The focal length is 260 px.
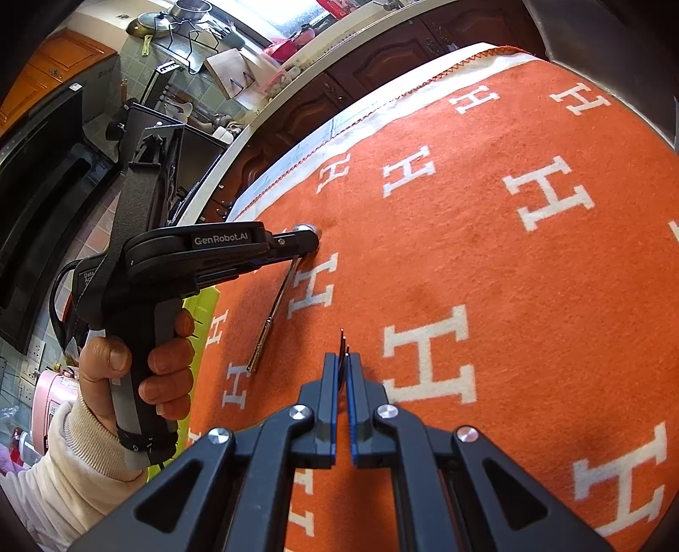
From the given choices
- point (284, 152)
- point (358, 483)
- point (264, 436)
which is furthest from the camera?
point (284, 152)

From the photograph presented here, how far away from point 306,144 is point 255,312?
352mm

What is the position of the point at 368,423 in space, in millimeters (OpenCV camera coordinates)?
(9, 42, 75)

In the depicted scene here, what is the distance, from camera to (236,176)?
69.8 centimetres

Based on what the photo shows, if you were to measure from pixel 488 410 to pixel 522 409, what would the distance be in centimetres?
1.4

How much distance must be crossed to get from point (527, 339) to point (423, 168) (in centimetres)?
14.4

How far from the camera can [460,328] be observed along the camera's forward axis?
10.8cm

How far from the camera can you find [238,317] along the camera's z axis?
0.873ft

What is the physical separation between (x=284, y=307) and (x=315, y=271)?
40mm

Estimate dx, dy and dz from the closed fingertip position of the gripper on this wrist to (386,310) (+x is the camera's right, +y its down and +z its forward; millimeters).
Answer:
(25, -27, 13)

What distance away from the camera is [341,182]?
0.246m

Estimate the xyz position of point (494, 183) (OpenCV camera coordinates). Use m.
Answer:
(0.092, -0.065, 0.125)

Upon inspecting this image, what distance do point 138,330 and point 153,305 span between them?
0.017 meters

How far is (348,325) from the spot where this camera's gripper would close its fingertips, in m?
0.032

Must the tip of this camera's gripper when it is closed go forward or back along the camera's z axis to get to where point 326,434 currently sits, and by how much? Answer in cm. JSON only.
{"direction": "back", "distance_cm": 5.5}

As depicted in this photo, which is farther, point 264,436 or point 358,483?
point 358,483

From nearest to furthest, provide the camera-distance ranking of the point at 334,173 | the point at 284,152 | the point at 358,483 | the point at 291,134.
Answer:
the point at 358,483 < the point at 334,173 < the point at 291,134 < the point at 284,152

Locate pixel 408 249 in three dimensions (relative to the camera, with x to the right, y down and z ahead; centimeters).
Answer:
(4.1, -2.6, 15.0)

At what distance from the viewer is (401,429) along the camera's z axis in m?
0.069

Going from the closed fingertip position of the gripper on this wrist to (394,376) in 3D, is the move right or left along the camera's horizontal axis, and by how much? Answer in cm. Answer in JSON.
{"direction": "right", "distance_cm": 2.6}

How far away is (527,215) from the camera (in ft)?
0.342

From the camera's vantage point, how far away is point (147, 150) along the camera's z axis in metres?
0.110

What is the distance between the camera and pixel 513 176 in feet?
0.384

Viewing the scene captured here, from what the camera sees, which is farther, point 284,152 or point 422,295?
point 284,152

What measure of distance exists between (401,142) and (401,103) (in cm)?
10.4

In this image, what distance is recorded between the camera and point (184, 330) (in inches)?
5.47

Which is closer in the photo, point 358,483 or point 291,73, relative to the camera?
point 358,483
